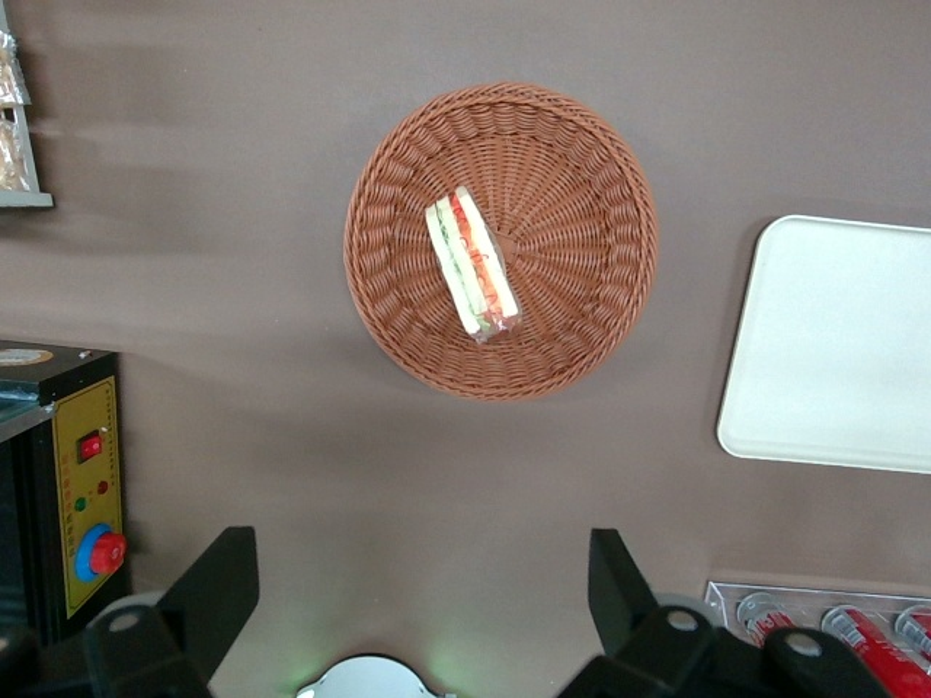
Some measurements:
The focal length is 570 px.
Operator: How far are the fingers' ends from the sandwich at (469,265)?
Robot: Approximately 354 mm.
